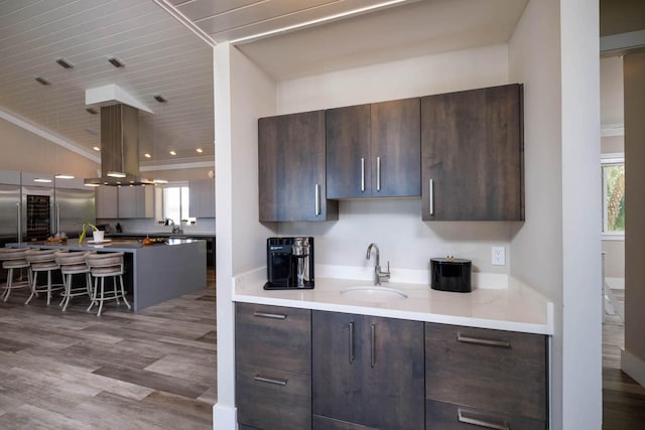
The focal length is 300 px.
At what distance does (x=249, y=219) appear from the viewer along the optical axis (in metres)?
1.94

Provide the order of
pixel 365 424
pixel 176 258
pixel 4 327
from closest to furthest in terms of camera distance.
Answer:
1. pixel 365 424
2. pixel 4 327
3. pixel 176 258

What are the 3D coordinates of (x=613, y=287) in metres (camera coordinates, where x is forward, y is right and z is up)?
(4.85, 4.77, -1.19)

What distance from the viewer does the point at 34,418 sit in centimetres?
195

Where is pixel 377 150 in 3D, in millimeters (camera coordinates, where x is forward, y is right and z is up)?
(1713, 318, 374)

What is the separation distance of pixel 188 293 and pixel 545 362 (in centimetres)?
513

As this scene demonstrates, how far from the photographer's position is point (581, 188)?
3.61ft

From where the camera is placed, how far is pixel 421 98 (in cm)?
164

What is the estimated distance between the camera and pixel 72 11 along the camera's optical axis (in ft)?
10.3

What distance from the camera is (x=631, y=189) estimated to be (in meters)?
2.29

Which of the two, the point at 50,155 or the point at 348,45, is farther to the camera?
the point at 50,155

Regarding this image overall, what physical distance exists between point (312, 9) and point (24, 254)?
6.01 meters

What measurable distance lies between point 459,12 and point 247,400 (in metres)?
2.40

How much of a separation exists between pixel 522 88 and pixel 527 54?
0.50 ft

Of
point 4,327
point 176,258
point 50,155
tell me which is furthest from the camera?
point 50,155

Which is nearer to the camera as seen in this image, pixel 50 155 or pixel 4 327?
pixel 4 327

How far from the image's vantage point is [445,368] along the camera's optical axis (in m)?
1.33

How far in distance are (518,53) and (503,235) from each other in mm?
1023

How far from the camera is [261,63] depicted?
2.03 meters

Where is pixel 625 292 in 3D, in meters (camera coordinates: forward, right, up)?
(2.39, 2.45, -0.63)

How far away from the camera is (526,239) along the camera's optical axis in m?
1.51

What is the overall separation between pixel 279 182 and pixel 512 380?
1574 millimetres
